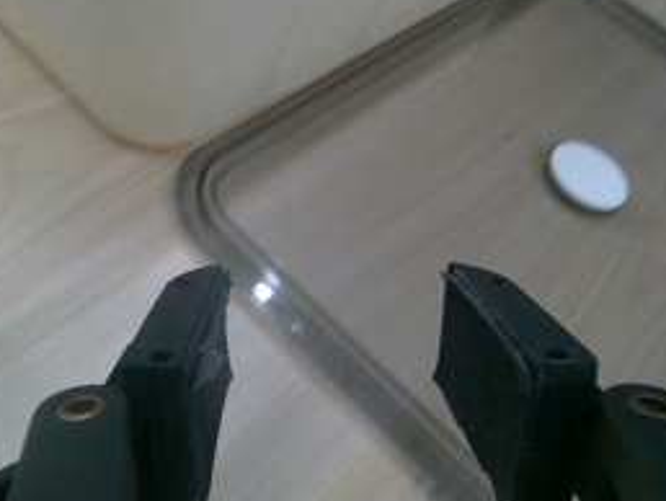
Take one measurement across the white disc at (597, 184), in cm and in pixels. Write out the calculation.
Actual size: about 3.5 cm
Edges: (558, 145), (619, 206)
Size in pixels = sqrt((619 - 558)^2 + (206 - 145)^2) = 86 px
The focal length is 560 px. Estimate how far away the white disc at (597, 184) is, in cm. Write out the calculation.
Distance = focal length * actual size / size in pixels = 560 * 3.5 / 86 = 22.8 cm
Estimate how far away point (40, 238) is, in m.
0.168
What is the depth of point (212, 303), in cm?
8.4
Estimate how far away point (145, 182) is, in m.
0.187
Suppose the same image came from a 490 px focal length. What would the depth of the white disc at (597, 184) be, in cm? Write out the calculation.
Distance = focal length * actual size / size in pixels = 490 * 3.5 / 86 = 19.9 cm
